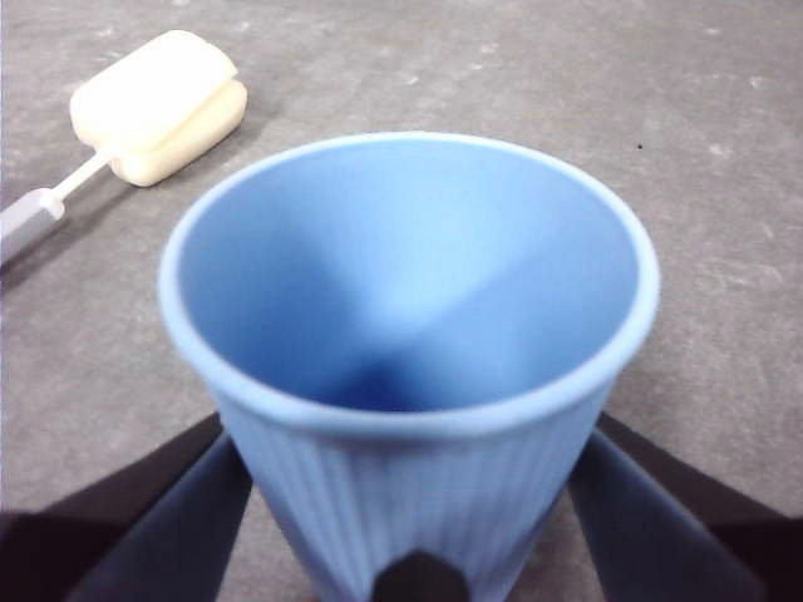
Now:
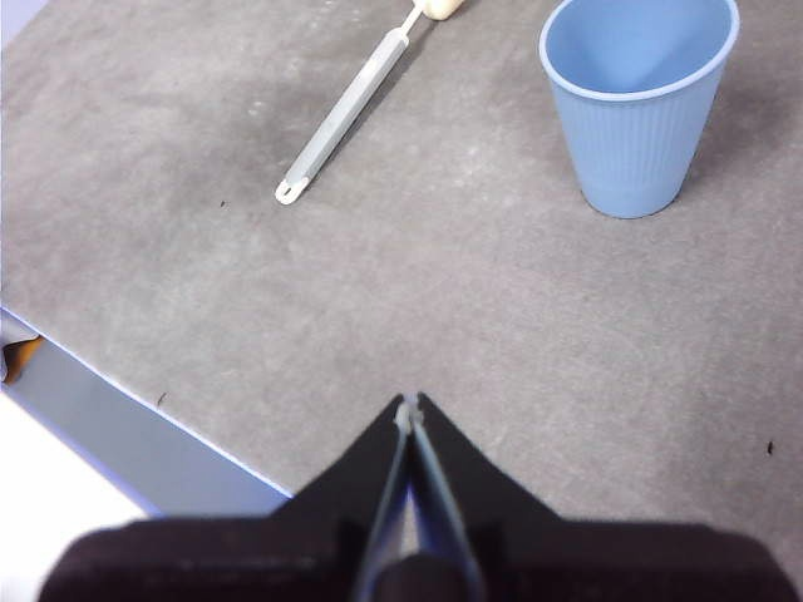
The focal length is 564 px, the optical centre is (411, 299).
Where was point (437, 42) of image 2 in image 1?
[124, 219]
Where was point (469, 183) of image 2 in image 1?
hidden
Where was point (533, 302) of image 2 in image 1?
out of view
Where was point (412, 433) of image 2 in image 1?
on the gripper
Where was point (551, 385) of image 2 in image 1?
out of view
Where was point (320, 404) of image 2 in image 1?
out of view
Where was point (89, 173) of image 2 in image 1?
out of view
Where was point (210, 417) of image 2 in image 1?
out of view
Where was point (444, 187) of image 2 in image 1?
hidden
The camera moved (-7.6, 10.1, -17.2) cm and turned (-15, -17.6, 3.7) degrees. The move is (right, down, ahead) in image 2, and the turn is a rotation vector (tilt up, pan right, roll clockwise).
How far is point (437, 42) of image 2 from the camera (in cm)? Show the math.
Match in image 1: (124, 219)
Lens distortion: small
Corrected for the turn = (124, 219) rotated by (15, 17.6, -3.7) degrees = (298, 88)
Disparity in x = 298 - 437 = -139 px
Pixels from centre = 298 - 411 = -113 px
Depth = (focal length × move right - pixels from centre × move ahead) / disparity = (564 × (-7.6) - (-113) × (-17.2)) / (-139) = (-4286.4 - 1943.6) / (-139) = -6230 / (-139) = 44.8 cm
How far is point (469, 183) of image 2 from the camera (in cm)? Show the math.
Match in image 1: hidden, so can't triangulate
Estimated depth ≈ 38.0 cm
